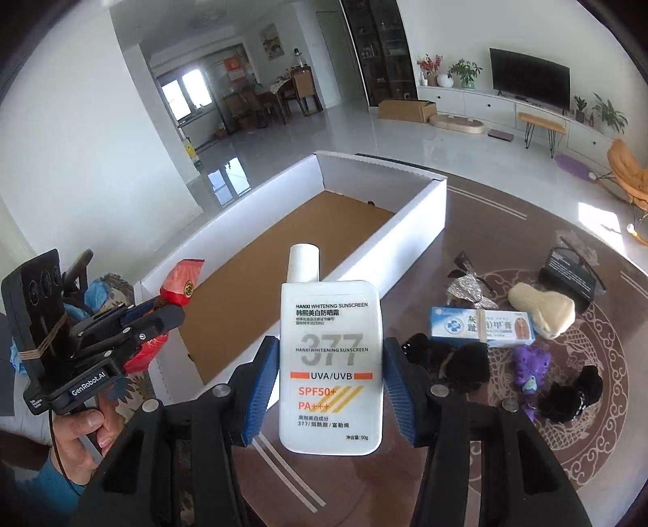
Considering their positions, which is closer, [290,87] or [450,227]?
[450,227]

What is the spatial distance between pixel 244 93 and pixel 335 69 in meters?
1.687

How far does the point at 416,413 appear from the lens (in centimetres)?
6.5

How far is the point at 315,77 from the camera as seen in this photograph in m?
3.062

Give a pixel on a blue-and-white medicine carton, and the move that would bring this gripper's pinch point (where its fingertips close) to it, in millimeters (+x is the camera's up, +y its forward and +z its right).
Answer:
(458,326), offset (-18, 122, 146)

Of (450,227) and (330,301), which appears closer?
(330,301)

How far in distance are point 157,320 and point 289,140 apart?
3.116 metres

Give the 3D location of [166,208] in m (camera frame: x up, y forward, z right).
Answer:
(0.580, 1.689, -1.327)

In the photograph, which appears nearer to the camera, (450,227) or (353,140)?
(450,227)

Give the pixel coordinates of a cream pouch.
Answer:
[543, 310]

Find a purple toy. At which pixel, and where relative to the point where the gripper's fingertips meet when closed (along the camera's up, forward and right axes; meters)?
(531, 365), offset (-0.060, 0.069, 0.226)

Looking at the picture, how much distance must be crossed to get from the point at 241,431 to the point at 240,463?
0.847 ft

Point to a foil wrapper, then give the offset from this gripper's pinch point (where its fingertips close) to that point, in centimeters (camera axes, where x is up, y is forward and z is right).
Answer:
(466,290), offset (2.3, 12.9, 15.9)

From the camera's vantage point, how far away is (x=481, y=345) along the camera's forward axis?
220 millimetres

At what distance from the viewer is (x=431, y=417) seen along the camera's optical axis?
65 millimetres

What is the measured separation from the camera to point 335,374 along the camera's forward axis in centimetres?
10.8

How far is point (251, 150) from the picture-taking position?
2.913m

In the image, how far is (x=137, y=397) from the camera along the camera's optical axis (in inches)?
18.35

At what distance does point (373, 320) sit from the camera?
0.117 metres

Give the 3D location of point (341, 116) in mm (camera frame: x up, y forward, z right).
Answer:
(2274, 2967, 192)

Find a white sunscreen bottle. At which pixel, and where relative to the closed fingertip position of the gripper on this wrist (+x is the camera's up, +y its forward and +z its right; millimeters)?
(330,365), offset (-3, -19, 0)

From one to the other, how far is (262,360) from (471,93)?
283.9 cm

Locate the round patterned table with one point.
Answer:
[608, 405]
